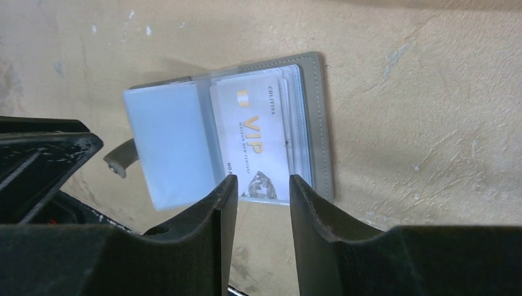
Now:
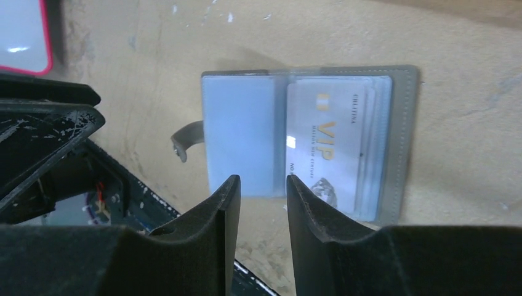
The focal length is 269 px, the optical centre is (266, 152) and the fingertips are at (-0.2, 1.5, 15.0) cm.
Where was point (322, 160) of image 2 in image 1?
[255, 155]
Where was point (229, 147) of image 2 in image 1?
[164, 157]
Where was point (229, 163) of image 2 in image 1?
[169, 173]
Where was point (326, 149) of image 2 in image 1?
[256, 143]
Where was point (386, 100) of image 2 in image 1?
[298, 87]
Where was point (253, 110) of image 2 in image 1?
[181, 117]
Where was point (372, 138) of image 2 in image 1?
[293, 125]
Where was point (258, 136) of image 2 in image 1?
[192, 142]
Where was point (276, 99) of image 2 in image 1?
[201, 103]
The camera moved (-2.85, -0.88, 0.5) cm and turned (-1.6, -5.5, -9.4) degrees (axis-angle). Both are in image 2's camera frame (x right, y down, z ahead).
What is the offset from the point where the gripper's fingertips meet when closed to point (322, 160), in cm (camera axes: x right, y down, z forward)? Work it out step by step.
In image 1: (255, 155)
Lens distortion: small
With the camera's turn undone = (255, 155) rotated by (1.6, 5.5, 9.4) degrees = (281, 148)
Parallax in x = 281 − 322 = -41 px
Pixels from centre = 281 − 266 = 15 px
Depth = (focal length × move right − pixels from centre × move ahead) ÷ parallax = (269 × (-2.85) − 15 × 0.5) ÷ (-41) = (-766.65 − 7.5) ÷ (-41) = -774.15 ÷ (-41) = 18.9 cm
Right of the camera = (x − centre x) × depth ÷ focal length = (322 − 266) × 18.9 ÷ 269 = 3.9 cm
Down from the camera = (y − centre y) × depth ÷ focal length = (160 − 152) × 18.9 ÷ 269 = 0.6 cm
From the fingertips = (right, down, depth) − fingertips = (3.9, 0.6, 18.9) − (-0.2, 1.5, 15.0) = (4.1, -0.9, 3.9) cm
Between the fingers? no
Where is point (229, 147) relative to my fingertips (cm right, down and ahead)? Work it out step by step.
In image 1: (164, 157)
Lens distortion: small
With the camera's turn undone = (164, 157) rotated by (1.6, 5.5, 9.4) degrees = (194, 135)
Parallax in x = 194 − 229 = -35 px
Pixels from centre = 194 − 266 = -72 px
Depth = (focal length × move right − pixels from centre × move ahead) ÷ parallax = (269 × (-2.85) − (-72) × 0.5) ÷ (-35) = (-766.65 − (-36)) ÷ (-35) = -730.65 ÷ (-35) = 20.9 cm
Right of the camera = (x − centre x) × depth ÷ focal length = (229 − 266) × 20.9 ÷ 269 = -2.9 cm
Down from the camera = (y − centre y) × depth ÷ focal length = (147 − 152) × 20.9 ÷ 269 = -0.4 cm
From the fingertips = (right, down, depth) − fingertips = (-2.9, -0.4, 20.9) − (-0.2, 1.5, 15.0) = (-2.7, -1.9, 5.9) cm
Between the fingers? no
